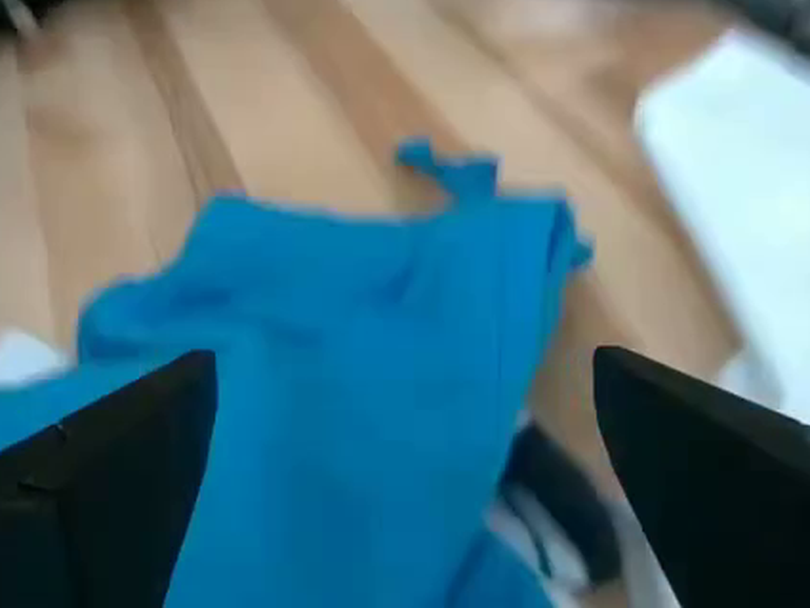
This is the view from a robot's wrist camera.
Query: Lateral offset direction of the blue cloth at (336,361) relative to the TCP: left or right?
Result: left
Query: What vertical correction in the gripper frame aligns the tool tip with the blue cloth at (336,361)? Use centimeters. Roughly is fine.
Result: 4 centimeters down
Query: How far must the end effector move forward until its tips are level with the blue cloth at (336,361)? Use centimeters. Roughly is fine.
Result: ~8 centimeters
